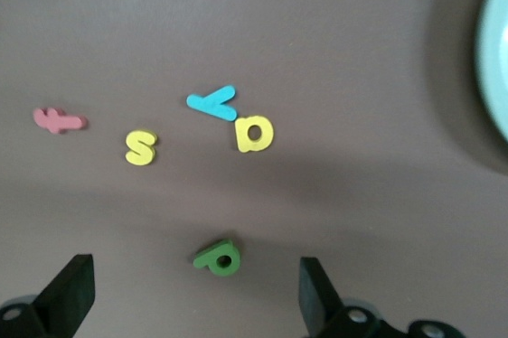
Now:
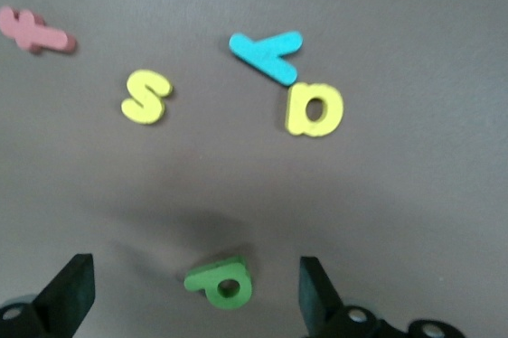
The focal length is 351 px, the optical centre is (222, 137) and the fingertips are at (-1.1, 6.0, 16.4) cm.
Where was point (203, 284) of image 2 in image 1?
[206, 262]
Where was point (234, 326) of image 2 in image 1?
[234, 286]
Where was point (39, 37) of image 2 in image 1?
[62, 123]
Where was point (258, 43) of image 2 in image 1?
[206, 98]
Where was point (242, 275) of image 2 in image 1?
[231, 251]
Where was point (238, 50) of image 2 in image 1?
[193, 105]
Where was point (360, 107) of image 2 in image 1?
[284, 125]
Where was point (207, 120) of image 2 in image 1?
[185, 154]
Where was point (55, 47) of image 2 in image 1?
[74, 127]
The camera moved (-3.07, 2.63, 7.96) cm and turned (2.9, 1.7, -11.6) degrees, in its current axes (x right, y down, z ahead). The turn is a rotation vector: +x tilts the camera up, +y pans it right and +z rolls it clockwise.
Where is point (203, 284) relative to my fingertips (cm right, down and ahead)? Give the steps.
Match in image 1: (206, 262)
Lens distortion: small
With the camera's turn undone = (206, 262) rotated by (-2.9, -1.7, 11.6) degrees = (168, 276)
Shift in x = 168 − 203 = -35 px
Pixels from centre = 168 − 222 = -54 px
Depth = (focal length × move right − pixels from centre × move ahead) / shift = (351 × (-3.07) − (-54) × 7.96) / (-35) = (-1077.57 − (-429.84)) / (-35) = -647.73 / (-35) = 18.5 cm
Right of the camera = (x − centre x) × depth / focal length = (203 − 222) × 18.5 / 351 = -1.0 cm
Down from the camera = (y − centre y) × depth / focal length = (284 − 137) × 18.5 / 351 = 7.7 cm
Offset = (right, down, depth) − fingertips = (-1.0, 7.7, 18.5) − (-1.1, 6.0, 16.4) = (0.1, 1.7, 2.1) cm
Between the fingers? no
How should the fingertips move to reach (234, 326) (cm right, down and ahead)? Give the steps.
Match in image 1: (234, 286)
Lens distortion: small
With the camera's turn undone = (234, 286) rotated by (-2.9, -1.7, 11.6) degrees = (191, 306)
Shift in x = 191 − 234 = -43 px
Pixels from centre = 191 − 222 = -31 px
Depth = (focal length × move right − pixels from centre × move ahead) / shift = (351 × (-3.07) − (-31) × 7.96) / (-43) = (-1077.57 − (-246.76)) / (-43) = -830.81 / (-43) = 19.3 cm
Right of the camera = (x − centre x) × depth / focal length = (234 − 222) × 19.3 / 351 = 0.7 cm
Down from the camera = (y − centre y) × depth / focal length = (326 − 137) × 19.3 / 351 = 10.4 cm
Offset = (right, down, depth) − fingertips = (0.7, 10.4, 19.3) − (-1.1, 6.0, 16.4) = (1.8, 4.4, 2.9) cm
Between the fingers? no
